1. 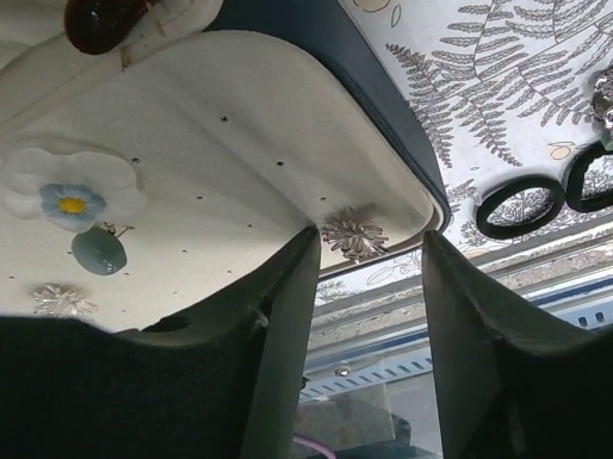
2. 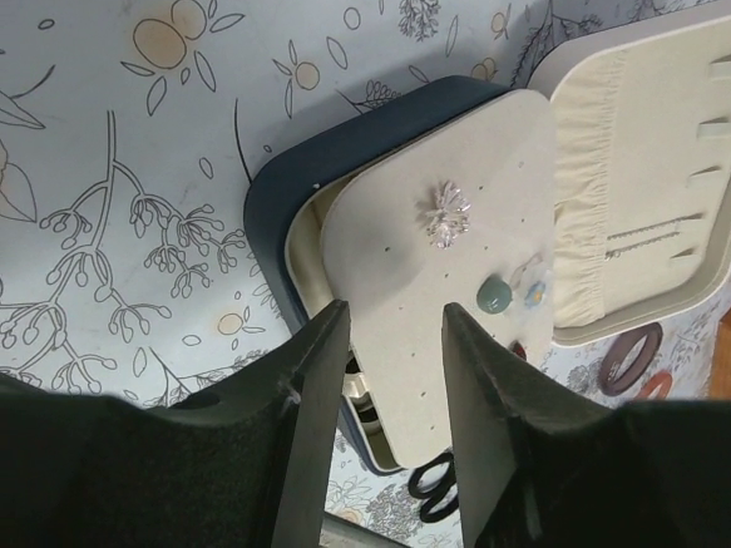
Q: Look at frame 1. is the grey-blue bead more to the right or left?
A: Left
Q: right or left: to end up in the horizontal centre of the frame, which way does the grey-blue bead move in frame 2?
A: Left
